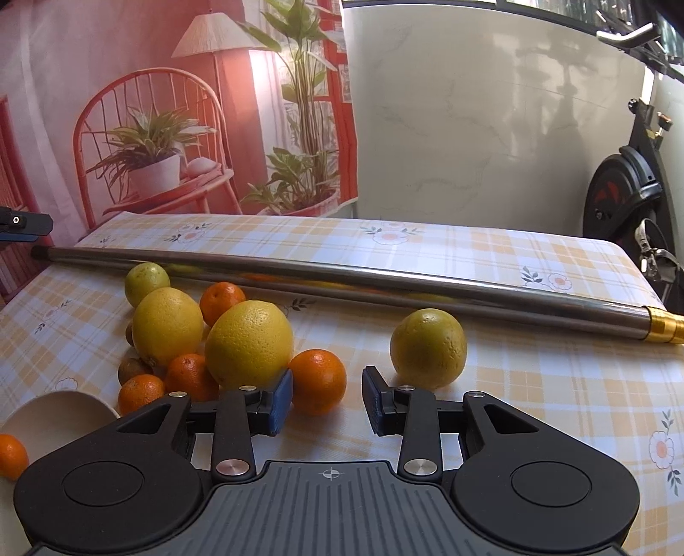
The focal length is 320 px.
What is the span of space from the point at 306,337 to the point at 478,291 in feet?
0.43

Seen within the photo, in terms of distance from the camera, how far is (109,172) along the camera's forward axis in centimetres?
58.8

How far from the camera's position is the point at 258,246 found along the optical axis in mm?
360

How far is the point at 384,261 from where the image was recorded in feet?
1.00

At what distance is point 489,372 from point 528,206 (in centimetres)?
125.6

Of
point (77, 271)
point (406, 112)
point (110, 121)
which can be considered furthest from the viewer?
point (406, 112)

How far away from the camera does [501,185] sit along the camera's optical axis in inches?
43.49

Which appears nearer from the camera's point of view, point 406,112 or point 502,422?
point 502,422

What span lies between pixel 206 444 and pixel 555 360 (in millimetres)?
236

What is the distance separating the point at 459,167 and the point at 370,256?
1060 mm

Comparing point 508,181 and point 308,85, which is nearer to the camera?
point 308,85

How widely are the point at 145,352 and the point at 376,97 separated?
4.016 ft

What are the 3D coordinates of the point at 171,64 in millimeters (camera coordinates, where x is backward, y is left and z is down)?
(-551, 386, -579)

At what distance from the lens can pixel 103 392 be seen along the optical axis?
20.5 centimetres

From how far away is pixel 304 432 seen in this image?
0.17m

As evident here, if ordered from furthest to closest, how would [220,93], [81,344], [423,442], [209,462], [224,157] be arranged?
[224,157] → [220,93] → [81,344] → [209,462] → [423,442]

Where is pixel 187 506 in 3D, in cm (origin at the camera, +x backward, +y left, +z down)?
(-4.4, 2.5, 3.6)

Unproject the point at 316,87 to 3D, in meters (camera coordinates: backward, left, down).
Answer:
(-0.857, 0.039, -0.680)

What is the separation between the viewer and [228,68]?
657 mm

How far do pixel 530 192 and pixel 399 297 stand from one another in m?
1.23

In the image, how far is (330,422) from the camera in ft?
0.59

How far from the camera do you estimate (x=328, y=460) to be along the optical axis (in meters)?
0.16

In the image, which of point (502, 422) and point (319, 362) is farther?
point (319, 362)
